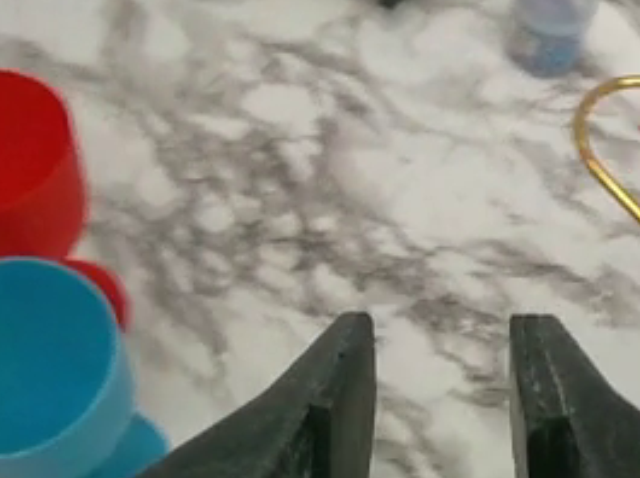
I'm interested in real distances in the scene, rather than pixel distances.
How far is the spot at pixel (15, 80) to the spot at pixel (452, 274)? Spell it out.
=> Two hundred seventy-five millimetres
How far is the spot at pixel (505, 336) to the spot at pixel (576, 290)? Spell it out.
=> Fifty-eight millimetres
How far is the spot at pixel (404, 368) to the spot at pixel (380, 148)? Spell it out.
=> One hundred sixty-one millimetres
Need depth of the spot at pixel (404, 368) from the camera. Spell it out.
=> Five hundred sixty-five millimetres
